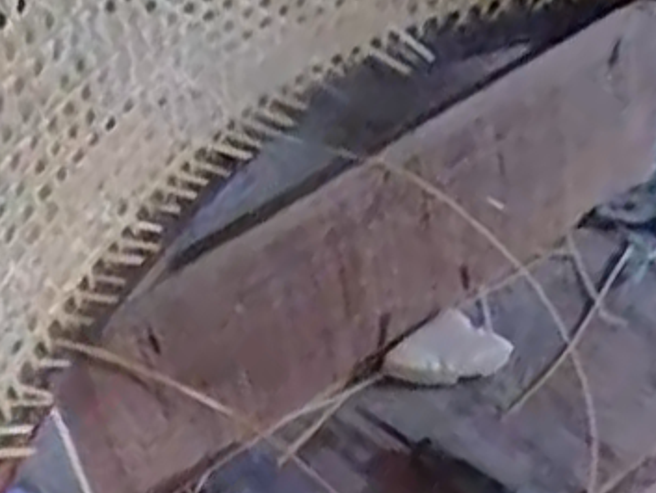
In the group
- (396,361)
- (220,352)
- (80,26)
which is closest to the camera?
(80,26)

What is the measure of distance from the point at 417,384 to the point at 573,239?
0.575ft

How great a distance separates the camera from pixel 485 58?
0.870 metres

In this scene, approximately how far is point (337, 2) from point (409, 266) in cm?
18.5

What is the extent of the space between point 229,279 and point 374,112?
0.718 feet

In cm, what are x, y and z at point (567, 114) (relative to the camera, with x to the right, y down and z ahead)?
(16.6, -9.2, 80.7)

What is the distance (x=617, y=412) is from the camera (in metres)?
0.768

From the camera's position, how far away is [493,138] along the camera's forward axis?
2.505ft

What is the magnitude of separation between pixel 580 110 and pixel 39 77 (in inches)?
16.62

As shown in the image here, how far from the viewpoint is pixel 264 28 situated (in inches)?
28.22

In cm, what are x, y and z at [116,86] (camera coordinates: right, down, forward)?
(-11.3, -8.6, 59.7)

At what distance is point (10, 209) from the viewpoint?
1.740ft

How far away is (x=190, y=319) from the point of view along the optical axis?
0.687m

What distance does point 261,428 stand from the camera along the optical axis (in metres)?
0.751

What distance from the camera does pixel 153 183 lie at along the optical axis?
673 mm

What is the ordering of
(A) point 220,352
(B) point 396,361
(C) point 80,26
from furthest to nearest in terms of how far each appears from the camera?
(B) point 396,361 > (A) point 220,352 > (C) point 80,26

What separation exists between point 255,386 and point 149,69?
22.6 cm

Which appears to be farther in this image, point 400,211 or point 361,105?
point 361,105

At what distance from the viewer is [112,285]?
65.8 cm

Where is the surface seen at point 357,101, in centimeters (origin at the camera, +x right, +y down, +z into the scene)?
(2.1, -10.6, 82.9)

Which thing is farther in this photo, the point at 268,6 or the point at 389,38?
the point at 389,38

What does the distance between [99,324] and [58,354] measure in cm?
4.6
